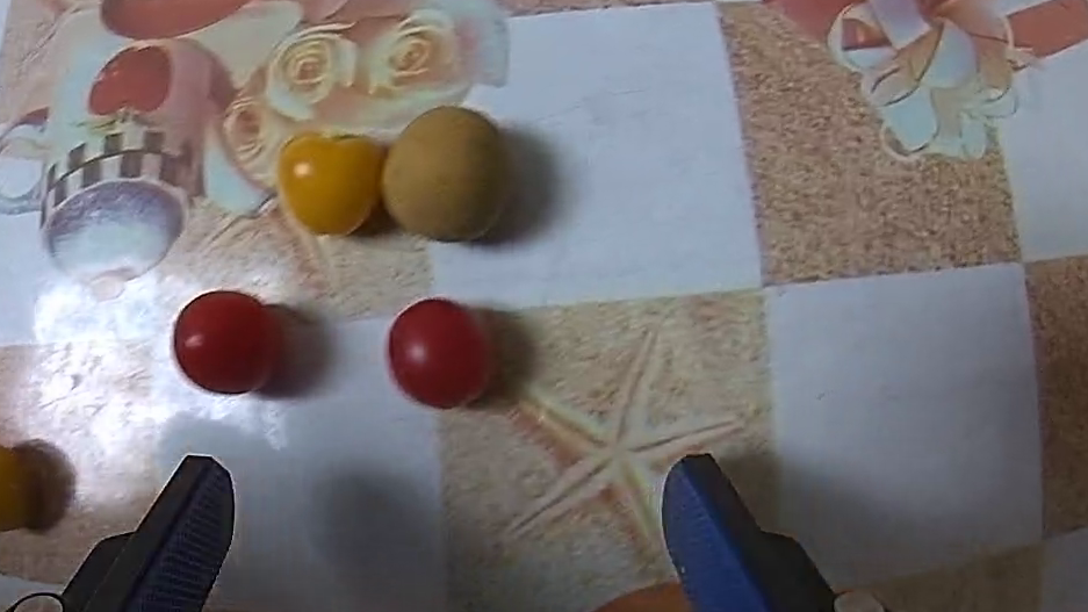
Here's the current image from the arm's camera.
With the gripper fingers opening to 30 mm, is the yellow tomato near 331,184 too wide to fit between them? Answer yes or no. -> No.
how far and which way, in camera directions (left/right, up/down, forward/back), is the yellow tomato near 331,184 from the brown longan near 444,171? In millimeters, please. Positive means right and up and forward. -> (-21, -1, 8)
